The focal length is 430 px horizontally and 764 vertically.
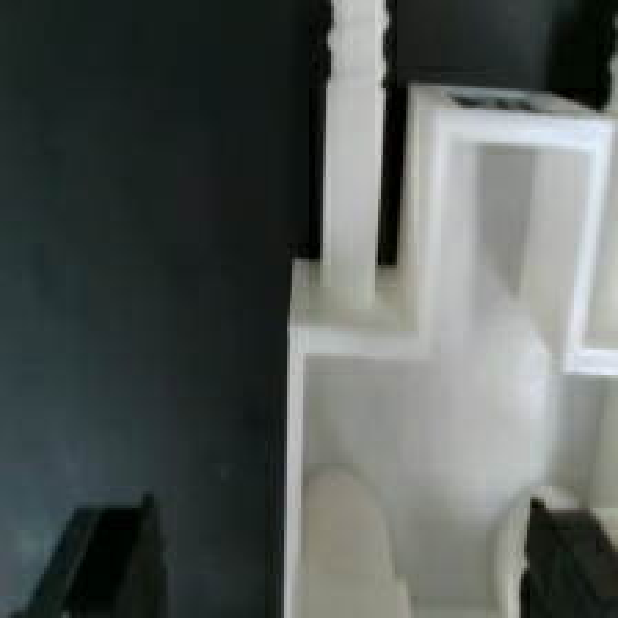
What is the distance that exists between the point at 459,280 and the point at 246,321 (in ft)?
0.217

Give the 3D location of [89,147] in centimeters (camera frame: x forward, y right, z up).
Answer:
(12.7, -6.5, 2.5)

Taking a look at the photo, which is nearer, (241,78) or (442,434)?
(241,78)

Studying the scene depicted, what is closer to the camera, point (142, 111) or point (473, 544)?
point (142, 111)

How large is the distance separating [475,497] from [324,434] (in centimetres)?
5.4

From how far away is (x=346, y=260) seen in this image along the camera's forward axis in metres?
0.114

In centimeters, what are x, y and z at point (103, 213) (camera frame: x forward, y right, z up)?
(13.1, -6.3, 1.5)

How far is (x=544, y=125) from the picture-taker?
0.098 m

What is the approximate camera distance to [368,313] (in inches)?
4.41

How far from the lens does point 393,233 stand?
13.2cm

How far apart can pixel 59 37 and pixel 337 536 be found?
11.2 centimetres

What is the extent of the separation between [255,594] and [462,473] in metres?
0.077

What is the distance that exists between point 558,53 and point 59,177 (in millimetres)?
144

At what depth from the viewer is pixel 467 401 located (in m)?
0.141

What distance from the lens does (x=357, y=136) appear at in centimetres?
10.7

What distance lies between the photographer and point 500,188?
0.127 m

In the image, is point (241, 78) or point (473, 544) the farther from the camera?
point (473, 544)

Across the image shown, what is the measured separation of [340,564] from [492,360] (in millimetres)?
60

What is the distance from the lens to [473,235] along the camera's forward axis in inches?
5.12

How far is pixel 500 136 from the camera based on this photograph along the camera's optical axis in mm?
97

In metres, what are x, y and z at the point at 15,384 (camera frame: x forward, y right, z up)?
(0.142, -0.097, -0.015)
